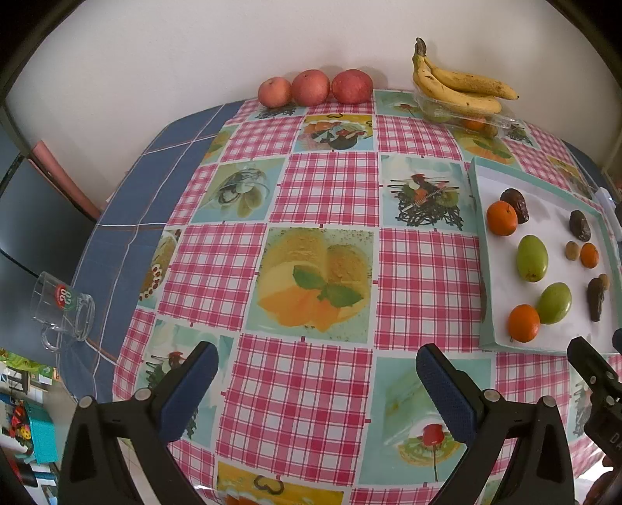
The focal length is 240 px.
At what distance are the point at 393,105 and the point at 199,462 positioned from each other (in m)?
0.592

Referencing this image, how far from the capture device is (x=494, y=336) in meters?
0.146

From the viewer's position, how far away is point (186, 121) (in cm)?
46.8

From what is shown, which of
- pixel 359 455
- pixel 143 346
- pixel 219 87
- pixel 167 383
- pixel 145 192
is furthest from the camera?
pixel 219 87

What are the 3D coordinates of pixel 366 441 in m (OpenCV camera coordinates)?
(0.042, 0.136, 0.155)

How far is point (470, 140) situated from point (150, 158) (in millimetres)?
659

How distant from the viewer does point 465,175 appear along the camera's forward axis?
0.823 ft

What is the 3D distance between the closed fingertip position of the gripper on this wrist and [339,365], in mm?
75

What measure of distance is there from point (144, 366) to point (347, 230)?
27.7 centimetres

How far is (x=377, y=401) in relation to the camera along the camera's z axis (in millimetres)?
170

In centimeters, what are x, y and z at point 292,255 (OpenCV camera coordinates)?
(-2.2, -1.7, 24.1)

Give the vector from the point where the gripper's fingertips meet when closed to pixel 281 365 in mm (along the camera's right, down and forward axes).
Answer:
(-29, 46, 65)

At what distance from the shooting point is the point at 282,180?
291mm

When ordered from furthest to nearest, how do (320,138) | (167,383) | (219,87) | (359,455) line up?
1. (219,87)
2. (320,138)
3. (359,455)
4. (167,383)

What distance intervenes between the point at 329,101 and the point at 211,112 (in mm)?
299

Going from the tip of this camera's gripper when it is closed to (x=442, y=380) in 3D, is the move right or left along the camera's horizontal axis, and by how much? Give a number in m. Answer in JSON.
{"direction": "right", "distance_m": 0.049}

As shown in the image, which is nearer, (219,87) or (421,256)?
(421,256)

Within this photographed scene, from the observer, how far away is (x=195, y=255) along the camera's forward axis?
10.35 inches

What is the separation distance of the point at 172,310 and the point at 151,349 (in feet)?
0.177

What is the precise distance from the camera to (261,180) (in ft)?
0.977

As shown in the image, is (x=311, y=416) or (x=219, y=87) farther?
(x=219, y=87)

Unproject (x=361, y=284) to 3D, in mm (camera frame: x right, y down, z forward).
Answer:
(43, 11, 217)

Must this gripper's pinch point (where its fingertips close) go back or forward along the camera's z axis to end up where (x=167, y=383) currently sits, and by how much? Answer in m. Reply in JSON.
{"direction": "back", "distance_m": 0.064}

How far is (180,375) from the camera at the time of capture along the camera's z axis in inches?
2.83

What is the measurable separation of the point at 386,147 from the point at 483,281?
0.214m

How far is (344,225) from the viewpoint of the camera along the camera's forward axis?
0.808 feet
